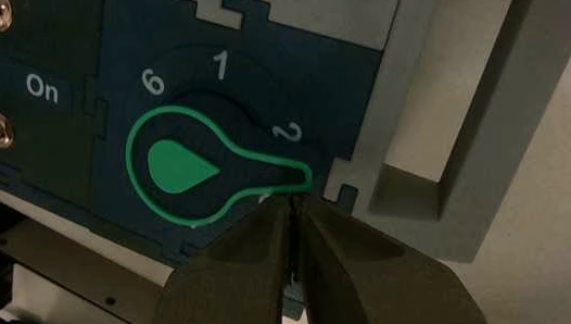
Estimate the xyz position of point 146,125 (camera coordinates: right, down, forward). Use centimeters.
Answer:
(-4.6, -1.2, 14.9)

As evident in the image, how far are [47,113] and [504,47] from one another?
0.560 ft

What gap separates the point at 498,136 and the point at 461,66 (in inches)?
3.51

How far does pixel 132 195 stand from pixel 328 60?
0.324 feet

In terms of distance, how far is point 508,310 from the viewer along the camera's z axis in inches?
10.10

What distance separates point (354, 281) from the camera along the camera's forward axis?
0.083 m

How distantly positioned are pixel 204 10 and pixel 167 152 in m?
0.049

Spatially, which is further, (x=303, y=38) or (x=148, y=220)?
(x=148, y=220)

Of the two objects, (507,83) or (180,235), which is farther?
(180,235)

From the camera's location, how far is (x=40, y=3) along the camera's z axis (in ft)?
0.547

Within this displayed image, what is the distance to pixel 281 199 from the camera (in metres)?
0.131

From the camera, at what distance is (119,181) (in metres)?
0.187

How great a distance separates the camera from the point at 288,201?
129 millimetres

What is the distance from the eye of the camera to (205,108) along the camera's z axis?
144mm

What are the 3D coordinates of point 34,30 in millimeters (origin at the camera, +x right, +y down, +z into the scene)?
(-99, -51, 173)

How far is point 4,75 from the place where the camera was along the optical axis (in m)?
0.186

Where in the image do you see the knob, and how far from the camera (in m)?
[198, 166], 0.148 m

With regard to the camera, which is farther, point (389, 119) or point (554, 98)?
point (554, 98)
